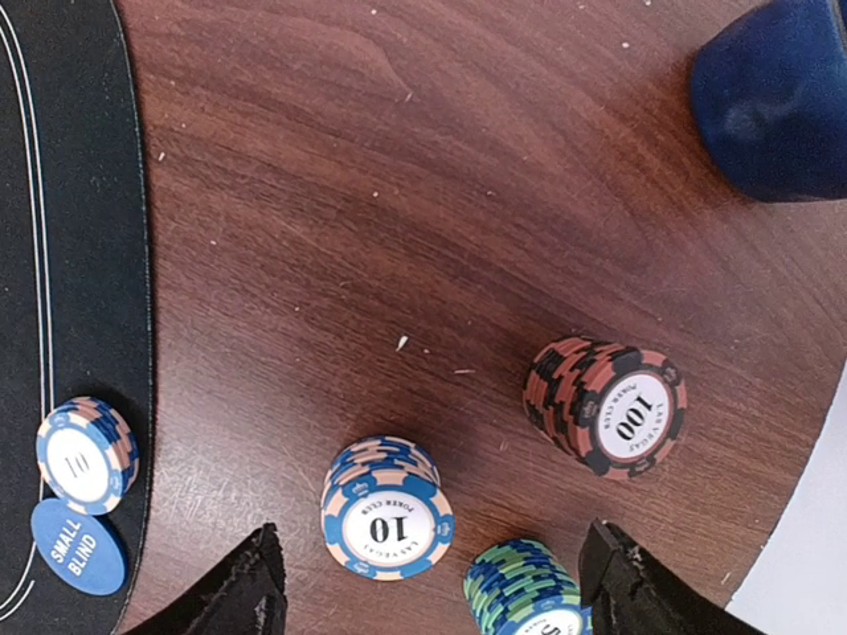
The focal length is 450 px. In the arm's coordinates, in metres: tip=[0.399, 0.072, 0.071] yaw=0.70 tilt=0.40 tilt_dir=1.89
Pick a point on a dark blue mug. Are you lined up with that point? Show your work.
Dark blue mug: pixel (774, 93)
Spot straight below the gripper: (419, 495)
Offset right in the picture ≈ 0.121 m
Offset up in the picture ≈ 0.128 m
Picture right, in the arm's axes = (cos(yaw), sin(yaw)) = (cos(0.70), sin(0.70)) = (0.765, 0.644)
Picture up, in the arm's axes = (-sin(yaw), cos(yaw)) = (-0.644, 0.765)
Move = offset right × picture right + offset up × picture up = 0.121 × (0.765, 0.644) + 0.128 × (-0.644, 0.765) = (0.010, 0.176) m
Target = tip + move = (0.399, 0.072) + (0.010, 0.176) = (0.409, 0.248) m
Length of the move = √(0.010² + 0.176²) = 0.176 m
Lined up (within 0.02 m)? 0.176 ≥ 0.02, so no
